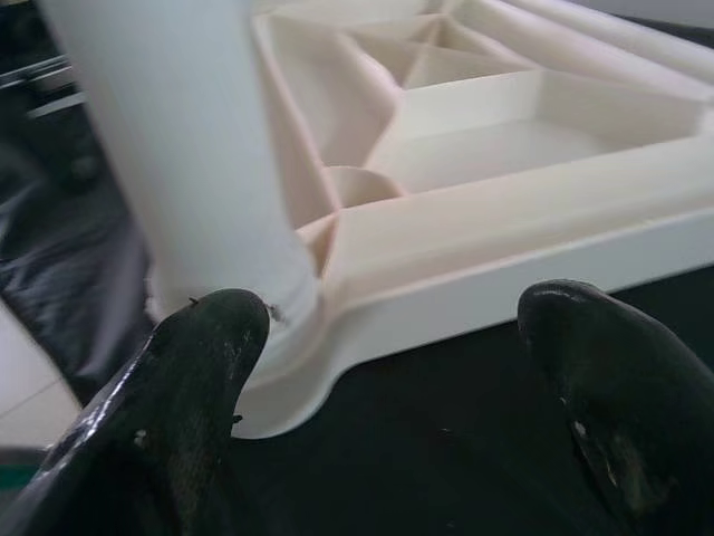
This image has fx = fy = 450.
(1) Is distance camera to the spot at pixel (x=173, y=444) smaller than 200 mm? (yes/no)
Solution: Yes
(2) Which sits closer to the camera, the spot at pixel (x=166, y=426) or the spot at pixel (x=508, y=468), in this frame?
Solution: spot at pixel (x=166, y=426)
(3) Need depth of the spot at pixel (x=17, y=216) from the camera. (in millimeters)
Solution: 280
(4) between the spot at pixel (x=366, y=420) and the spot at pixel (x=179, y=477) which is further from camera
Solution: spot at pixel (x=366, y=420)
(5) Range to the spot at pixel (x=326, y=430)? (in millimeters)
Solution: 152
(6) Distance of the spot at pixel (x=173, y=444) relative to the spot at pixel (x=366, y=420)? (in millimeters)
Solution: 99
